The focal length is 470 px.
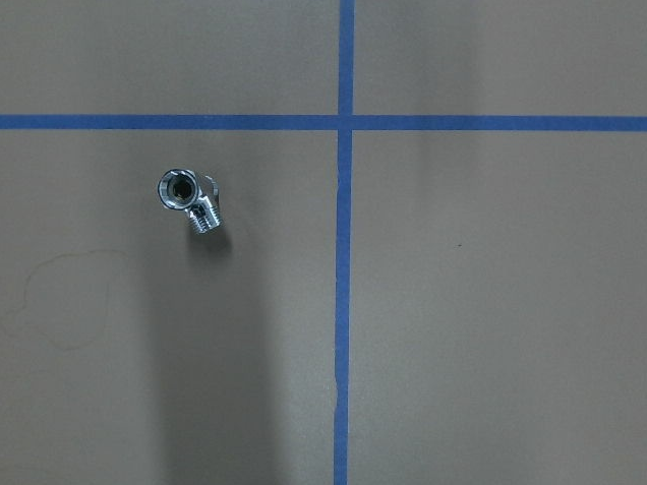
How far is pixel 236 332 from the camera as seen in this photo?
33.9 cm

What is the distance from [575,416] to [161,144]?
355 mm

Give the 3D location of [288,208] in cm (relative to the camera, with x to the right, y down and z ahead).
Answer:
(-2.5, -2.4, 32.9)

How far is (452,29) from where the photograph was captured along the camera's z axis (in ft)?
1.035

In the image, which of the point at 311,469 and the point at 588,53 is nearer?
the point at 588,53

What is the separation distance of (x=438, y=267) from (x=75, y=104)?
10.93 inches

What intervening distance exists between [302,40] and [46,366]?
0.977ft

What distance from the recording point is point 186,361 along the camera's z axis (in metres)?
0.342

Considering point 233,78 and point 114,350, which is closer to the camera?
point 233,78

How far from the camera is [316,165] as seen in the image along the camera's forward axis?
0.326m

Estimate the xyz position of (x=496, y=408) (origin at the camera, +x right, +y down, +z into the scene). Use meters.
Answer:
(0.126, 0.121, 0.342)

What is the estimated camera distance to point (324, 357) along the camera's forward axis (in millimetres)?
340

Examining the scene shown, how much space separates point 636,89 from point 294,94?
0.763 feet

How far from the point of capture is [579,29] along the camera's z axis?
314 millimetres

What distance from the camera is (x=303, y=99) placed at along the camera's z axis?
32.1cm

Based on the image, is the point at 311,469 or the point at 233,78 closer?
the point at 233,78

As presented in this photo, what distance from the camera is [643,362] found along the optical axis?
1.104 feet

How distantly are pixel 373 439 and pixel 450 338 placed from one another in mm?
94

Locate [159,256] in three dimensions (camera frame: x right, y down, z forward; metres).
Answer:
(-0.117, 0.010, 0.334)

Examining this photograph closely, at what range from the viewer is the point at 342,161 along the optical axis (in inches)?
12.81

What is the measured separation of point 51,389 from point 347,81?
0.309 meters
